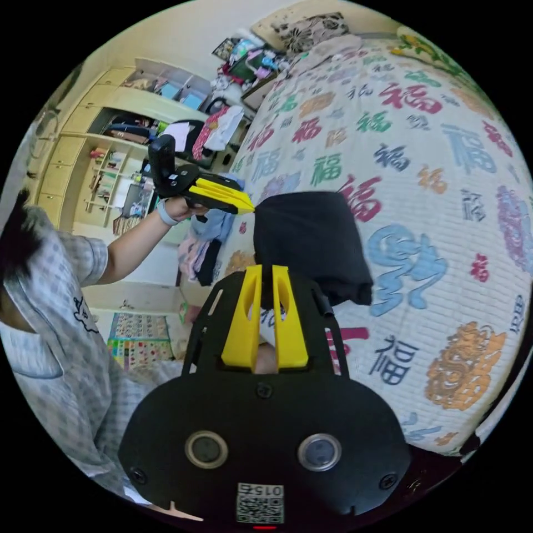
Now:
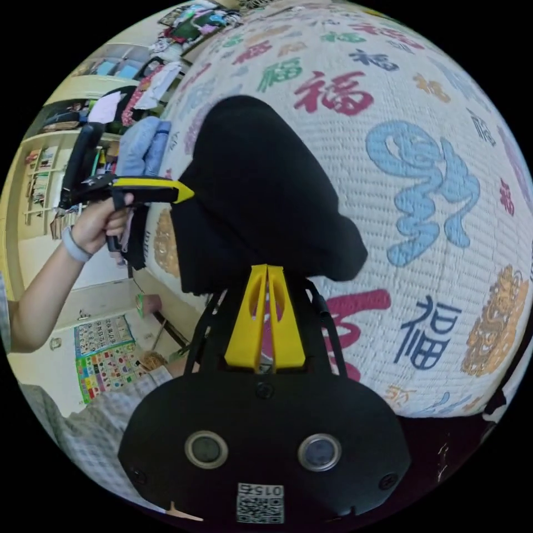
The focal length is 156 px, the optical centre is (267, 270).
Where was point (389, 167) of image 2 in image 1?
[377, 259]
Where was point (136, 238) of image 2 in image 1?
[209, 263]
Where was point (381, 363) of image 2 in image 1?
[361, 372]
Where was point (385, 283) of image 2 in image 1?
[366, 324]
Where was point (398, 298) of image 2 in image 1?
[373, 334]
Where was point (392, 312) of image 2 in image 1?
[369, 341]
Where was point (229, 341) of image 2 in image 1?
on the gripper
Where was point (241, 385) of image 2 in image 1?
on the gripper
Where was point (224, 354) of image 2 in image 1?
on the gripper
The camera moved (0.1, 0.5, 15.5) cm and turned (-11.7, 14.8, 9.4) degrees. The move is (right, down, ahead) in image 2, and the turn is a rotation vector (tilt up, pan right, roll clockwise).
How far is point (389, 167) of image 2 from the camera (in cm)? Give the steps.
Match in image 1: (377, 259)
Lens distortion: too large to triangulate
Depth by eye ≈ 10.4 cm
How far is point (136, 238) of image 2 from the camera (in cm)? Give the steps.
Match in image 1: (209, 263)
Lens distortion: too large to triangulate
Depth by eye ≈ 39.3 cm
